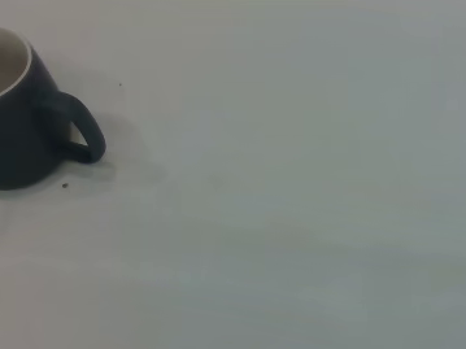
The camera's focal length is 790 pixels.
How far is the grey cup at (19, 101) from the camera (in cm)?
53.5
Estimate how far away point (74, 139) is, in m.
0.56
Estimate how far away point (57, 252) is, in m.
0.53
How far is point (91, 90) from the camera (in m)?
0.60
